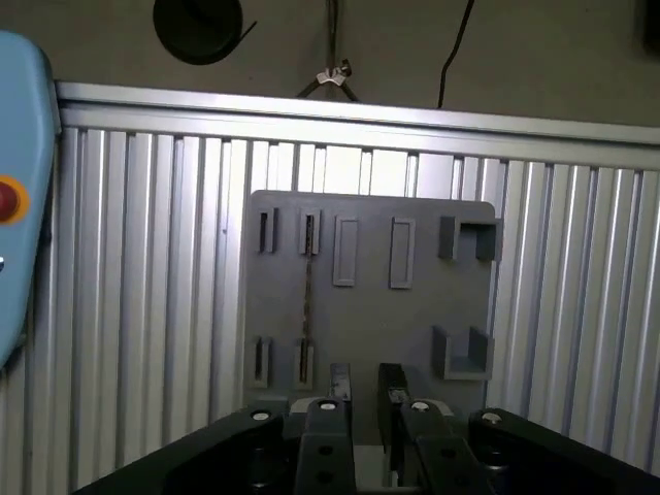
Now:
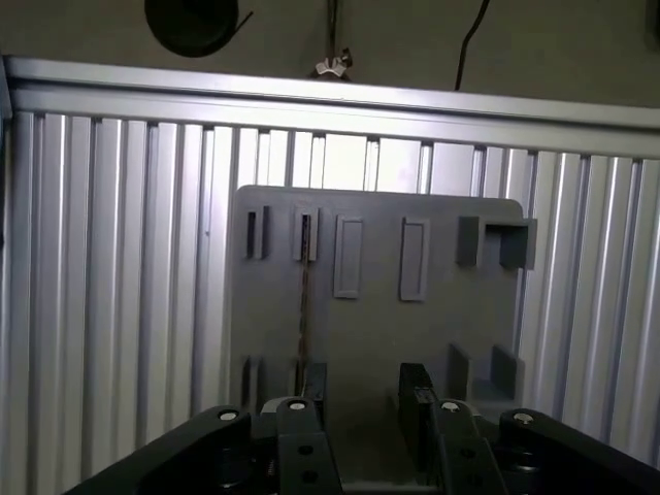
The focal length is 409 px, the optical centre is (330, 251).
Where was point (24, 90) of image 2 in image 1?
[69, 109]
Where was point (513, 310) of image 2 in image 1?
[487, 297]
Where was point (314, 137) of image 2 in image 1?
[316, 148]
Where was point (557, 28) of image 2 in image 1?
[547, 37]
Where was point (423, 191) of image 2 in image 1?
[410, 194]
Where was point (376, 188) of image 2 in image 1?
[370, 192]
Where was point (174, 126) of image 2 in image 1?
[197, 139]
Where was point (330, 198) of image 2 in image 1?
[330, 201]
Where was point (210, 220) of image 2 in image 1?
[227, 219]
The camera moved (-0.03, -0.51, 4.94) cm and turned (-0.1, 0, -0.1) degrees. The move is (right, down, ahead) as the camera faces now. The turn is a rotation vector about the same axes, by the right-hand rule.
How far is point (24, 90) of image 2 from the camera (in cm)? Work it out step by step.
In image 1: (69, 109)
Lens distortion: small
Without the rotation = (69, 109) rotated by (0.1, 0, 0.1) degrees = (69, 108)
Disparity in x = 69 - 24 = 45 px
Pixels from centre = 69 - 330 = -261 px
Depth = (focal length * move right - pixels from centre * move ahead) / disparity = (409 * (-0.03) - (-261) * 4.94) / 45 = (-12.27 - (-1289.34)) / 45 = 1277.07 / 45 = 28.4 cm
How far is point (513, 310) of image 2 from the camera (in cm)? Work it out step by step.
In image 1: (487, 297)
Lens distortion: small
Without the rotation = (487, 297) rotated by (0.1, 0, 0.1) degrees = (487, 297)
Disparity in x = 487 - 513 = -26 px
Pixels from centre = 487 - 330 = 157 px
Depth = (focal length * move right - pixels from centre * move ahead) / disparity = (409 * (-0.03) - 157 * 4.94) / (-26) = (-12.27 - 775.58) / (-26) = -787.85 / (-26) = 30.3 cm
